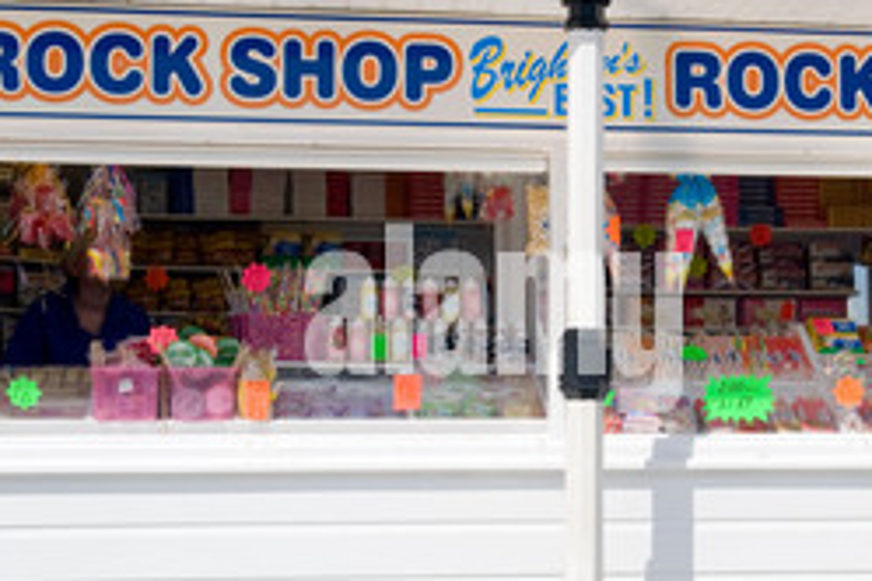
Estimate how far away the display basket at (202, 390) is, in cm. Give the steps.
Edge pixels: (168, 393), (236, 393)
Actual span: about 25.7 cm
Apparent span = 236 - 168 = 68 px
Focal length: about 1700 px
Depth = focal length * actual span / apparent span = 1700 * 25.7 / 68 = 642.5 cm
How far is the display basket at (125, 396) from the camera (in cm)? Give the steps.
Edge pixels: (90, 392), (160, 392)
Actual span: about 26.0 cm
Apparent span = 160 - 90 = 70 px
Depth = focal length * actual span / apparent span = 1700 * 26.0 / 70 = 631.4 cm
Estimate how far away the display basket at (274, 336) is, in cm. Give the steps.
Edge pixels: (229, 319), (310, 319)
Actual span: about 31.9 cm
Apparent span = 310 - 229 = 81 px
Depth = focal length * actual span / apparent span = 1700 * 31.9 / 81 = 669.5 cm
